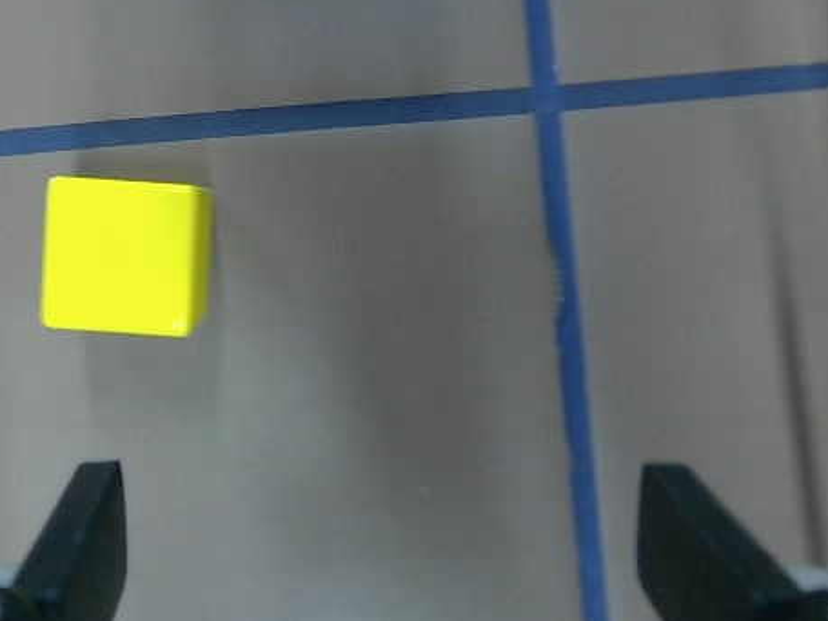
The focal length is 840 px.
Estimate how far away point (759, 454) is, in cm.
31.6
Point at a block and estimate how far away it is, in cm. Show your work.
Location: (124, 258)
Edge pixels: (122, 334), (131, 180)
Apparent span = √((131 - 122)² + (334 - 180)²) = 154 px
Physical span ≈ 5.0 cm
Depth = focal length · physical span / apparent span = 840 · 5.0 / 154 = 27.3 cm
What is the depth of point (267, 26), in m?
0.320
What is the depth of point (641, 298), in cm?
31.7
